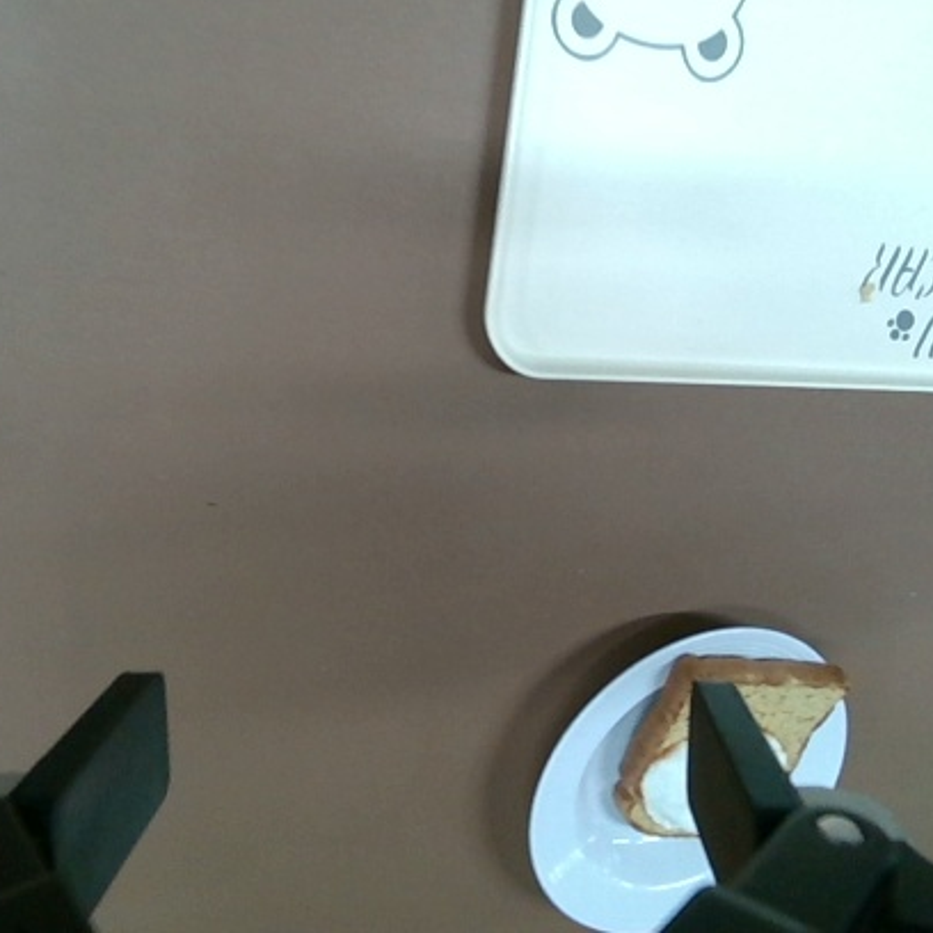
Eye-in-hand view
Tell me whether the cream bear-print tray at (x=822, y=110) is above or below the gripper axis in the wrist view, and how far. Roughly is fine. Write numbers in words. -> Up: one hundred eighty-five millimetres.
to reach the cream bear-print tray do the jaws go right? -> Yep.
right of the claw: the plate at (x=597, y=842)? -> Yep.
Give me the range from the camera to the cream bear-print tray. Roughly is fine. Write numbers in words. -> Four hundred sixty-eight millimetres.
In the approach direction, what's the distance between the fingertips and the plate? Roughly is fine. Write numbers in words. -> Three hundred fifty-eight millimetres.
